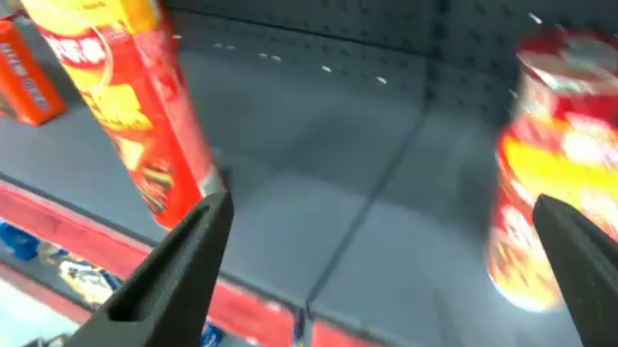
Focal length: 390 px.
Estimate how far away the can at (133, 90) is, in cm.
25.7
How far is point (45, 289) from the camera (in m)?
0.829
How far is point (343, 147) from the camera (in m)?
0.427
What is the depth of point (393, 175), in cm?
39.3
